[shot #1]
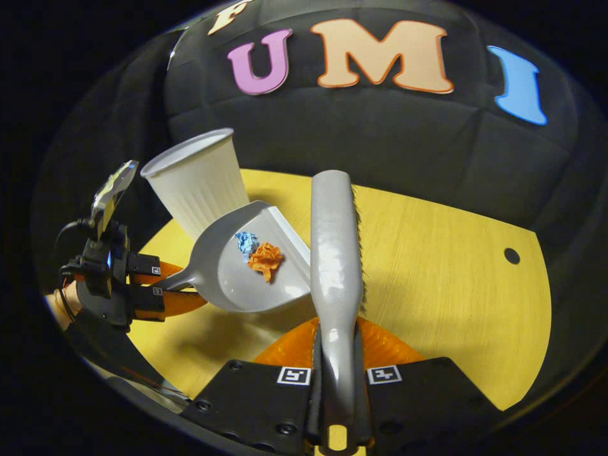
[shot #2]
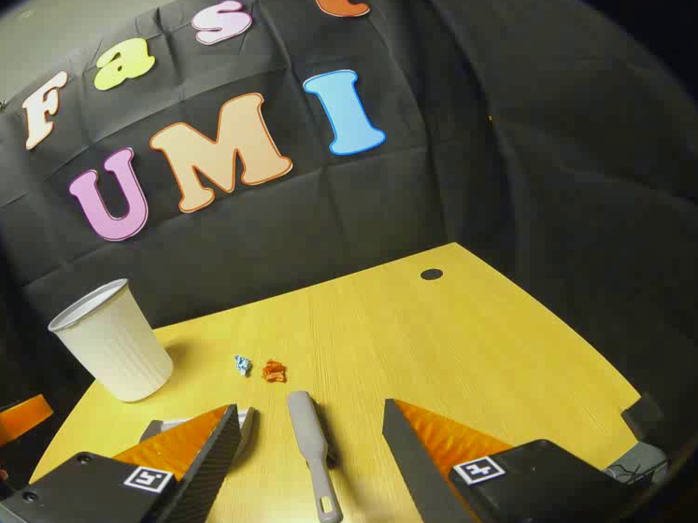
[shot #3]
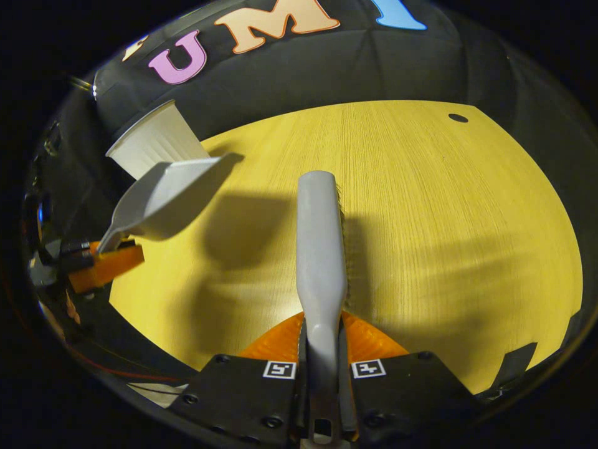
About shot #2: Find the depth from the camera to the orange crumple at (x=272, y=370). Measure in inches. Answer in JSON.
{"estimate_in": 22.0}
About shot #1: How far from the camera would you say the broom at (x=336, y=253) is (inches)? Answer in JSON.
{"estimate_in": 4.4}
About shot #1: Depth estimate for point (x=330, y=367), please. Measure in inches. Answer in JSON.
{"estimate_in": 3.0}
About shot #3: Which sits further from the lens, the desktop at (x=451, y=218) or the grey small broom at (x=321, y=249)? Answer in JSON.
{"estimate": "desktop"}
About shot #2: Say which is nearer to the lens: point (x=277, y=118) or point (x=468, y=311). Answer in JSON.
{"estimate": "point (x=468, y=311)"}
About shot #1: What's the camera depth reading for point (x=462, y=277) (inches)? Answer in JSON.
{"estimate_in": 9.5}
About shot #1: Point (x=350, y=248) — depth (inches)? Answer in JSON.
{"estimate_in": 4.5}
